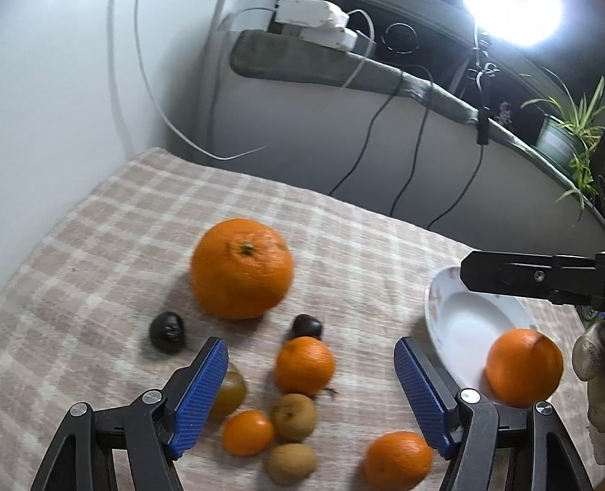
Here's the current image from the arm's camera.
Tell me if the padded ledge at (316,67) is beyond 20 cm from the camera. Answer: Yes
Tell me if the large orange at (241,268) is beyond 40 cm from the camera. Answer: No
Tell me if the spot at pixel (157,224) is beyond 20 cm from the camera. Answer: Yes
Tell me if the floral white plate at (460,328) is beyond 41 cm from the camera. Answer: No
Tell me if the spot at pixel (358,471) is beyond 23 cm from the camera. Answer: No
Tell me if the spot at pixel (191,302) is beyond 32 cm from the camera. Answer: No
